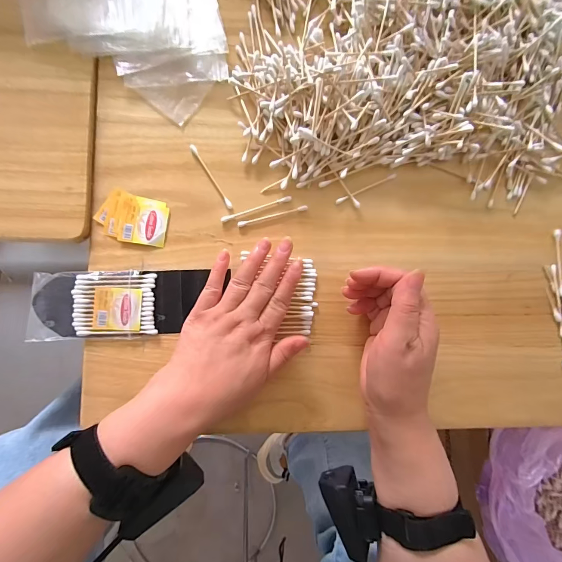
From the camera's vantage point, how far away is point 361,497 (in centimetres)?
27.7

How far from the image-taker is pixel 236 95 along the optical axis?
336 millimetres

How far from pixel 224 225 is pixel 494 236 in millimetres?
289

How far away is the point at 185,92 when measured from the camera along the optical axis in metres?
0.332

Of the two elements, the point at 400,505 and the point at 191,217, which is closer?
the point at 400,505

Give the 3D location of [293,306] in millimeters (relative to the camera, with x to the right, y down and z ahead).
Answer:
(12, 26, 328)

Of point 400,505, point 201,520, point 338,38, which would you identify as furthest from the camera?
point 201,520

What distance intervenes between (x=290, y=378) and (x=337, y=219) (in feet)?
0.551

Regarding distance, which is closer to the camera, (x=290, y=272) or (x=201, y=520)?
(x=290, y=272)

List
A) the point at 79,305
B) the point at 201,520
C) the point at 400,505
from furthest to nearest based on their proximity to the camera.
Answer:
the point at 201,520 > the point at 79,305 > the point at 400,505

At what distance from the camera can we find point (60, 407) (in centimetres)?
36.0

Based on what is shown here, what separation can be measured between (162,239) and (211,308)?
89 mm

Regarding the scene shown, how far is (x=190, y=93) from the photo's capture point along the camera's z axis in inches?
13.10

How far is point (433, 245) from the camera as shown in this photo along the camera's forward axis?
1.166 feet

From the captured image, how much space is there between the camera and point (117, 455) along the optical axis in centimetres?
22.7

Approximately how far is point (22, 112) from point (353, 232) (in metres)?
0.336

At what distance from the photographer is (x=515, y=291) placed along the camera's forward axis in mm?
360

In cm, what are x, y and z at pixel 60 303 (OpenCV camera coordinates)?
(-20.4, 2.1, 30.6)

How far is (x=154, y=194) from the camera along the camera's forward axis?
0.324 meters

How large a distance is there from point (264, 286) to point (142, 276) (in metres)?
0.118

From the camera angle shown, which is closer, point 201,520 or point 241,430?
point 241,430

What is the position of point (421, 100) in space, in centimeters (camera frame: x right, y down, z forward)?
(13.6, -17.4, 32.8)

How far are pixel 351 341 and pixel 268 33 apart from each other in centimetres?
32.4
